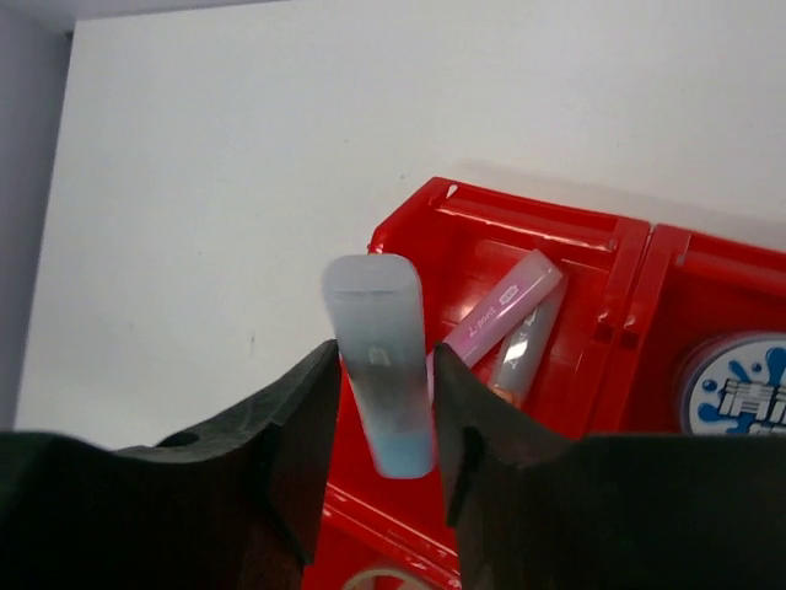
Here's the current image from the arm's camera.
**side-to-side offset of the purple highlighter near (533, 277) from fingertips
Round it.**
3 inches right

**How far is the purple highlighter in front of your fingers, counting only the gripper's forward direction? Round it.**
4 inches

